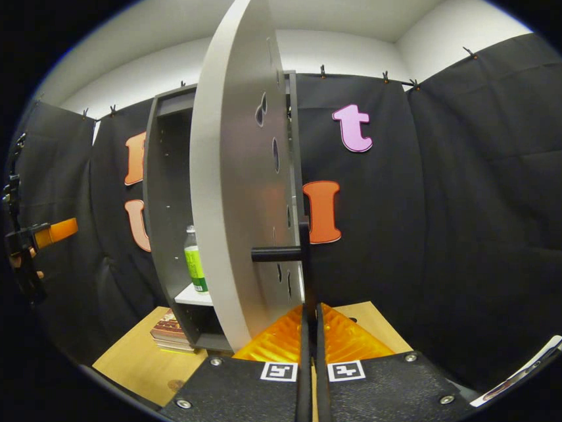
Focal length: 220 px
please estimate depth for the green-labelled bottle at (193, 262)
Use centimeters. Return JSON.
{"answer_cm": 50.7}
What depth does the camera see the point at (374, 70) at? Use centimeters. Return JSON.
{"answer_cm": 122.9}
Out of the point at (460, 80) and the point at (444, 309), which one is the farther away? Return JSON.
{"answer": "point at (444, 309)"}
